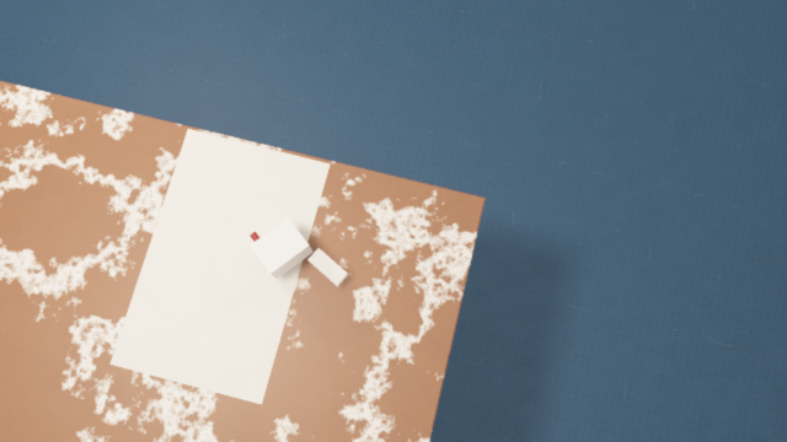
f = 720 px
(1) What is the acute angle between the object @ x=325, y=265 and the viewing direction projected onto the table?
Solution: 50 degrees
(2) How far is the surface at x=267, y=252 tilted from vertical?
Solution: 90 degrees
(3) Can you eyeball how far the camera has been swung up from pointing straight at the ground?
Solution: 12 degrees
